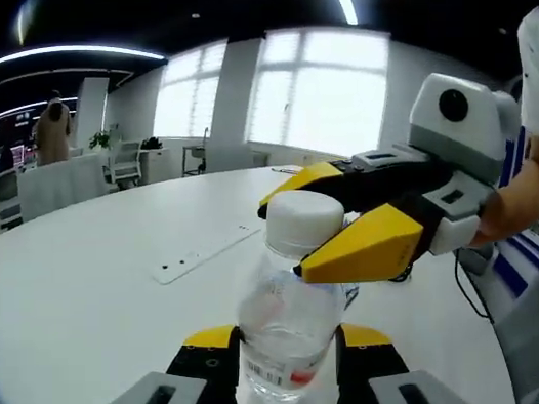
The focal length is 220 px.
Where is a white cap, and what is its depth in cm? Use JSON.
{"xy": [303, 218], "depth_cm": 7.8}
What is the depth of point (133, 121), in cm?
357.1
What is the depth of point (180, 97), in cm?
296.5
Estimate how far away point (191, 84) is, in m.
2.814
